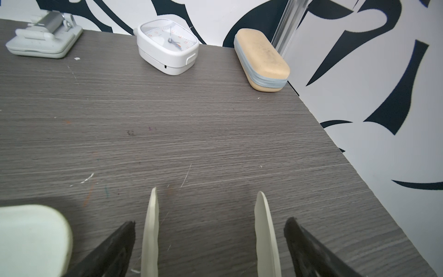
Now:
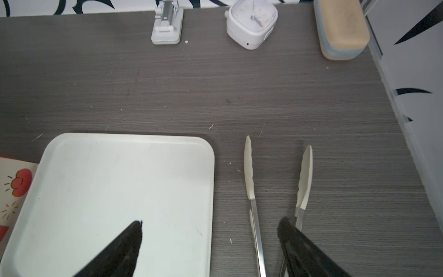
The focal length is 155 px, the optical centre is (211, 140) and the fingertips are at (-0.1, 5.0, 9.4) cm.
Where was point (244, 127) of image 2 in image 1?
[156, 173]
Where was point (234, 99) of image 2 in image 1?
[143, 130]
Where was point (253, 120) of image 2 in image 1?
[172, 160]
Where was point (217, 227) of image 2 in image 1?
out of view
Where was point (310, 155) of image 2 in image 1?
[266, 207]
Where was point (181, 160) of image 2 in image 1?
out of view
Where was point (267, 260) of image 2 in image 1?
out of view
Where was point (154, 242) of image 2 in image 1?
out of view
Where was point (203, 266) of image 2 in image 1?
out of view
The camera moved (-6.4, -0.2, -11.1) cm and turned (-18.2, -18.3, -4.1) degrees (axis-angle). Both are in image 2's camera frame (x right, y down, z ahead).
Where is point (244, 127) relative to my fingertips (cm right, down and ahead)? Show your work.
Same point in image 1: (156, 173)
Lens distortion: small
Without the rotation = (156, 173) rotated by (18.2, 18.3, 4.1) degrees = (208, 120)
Parallax in x = 208 - 244 = -36 px
Pixels from centre = 208 - 211 = -3 px
Depth = (focal length · move right - pixels from centre · move ahead) / parallax = (155 · (-6.4) - (-3) · (-11.1)) / (-36) = (-992 - 33.3) / (-36) = -1025.3 / (-36) = 28.5 cm
Right of the camera ≈ 6.1 cm
Down from the camera ≈ -2.2 cm
Offset = (right, down, depth) - fingertips = (6.1, -2.2, 28.5) - (-0.1, 5.0, 9.4) = (6.2, -7.2, 19.1) cm
Between the fingers? no
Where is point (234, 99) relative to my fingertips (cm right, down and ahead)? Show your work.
Same point in image 1: (143, 130)
Lens distortion: small
Without the rotation = (143, 130) rotated by (18.2, 18.3, 4.1) degrees = (196, 77)
Parallax in x = 196 - 234 = -38 px
Pixels from centre = 196 - 211 = -15 px
Depth = (focal length · move right - pixels from centre · move ahead) / parallax = (155 · (-6.4) - (-15) · (-11.1)) / (-38) = (-992 - 166.5) / (-38) = -1158.5 / (-38) = 30.5 cm
Right of the camera ≈ 4.5 cm
Down from the camera ≈ -7.5 cm
Offset = (right, down, depth) - fingertips = (4.5, -7.5, 30.5) - (-0.1, 5.0, 9.4) = (4.6, -12.5, 21.1) cm
Between the fingers? no
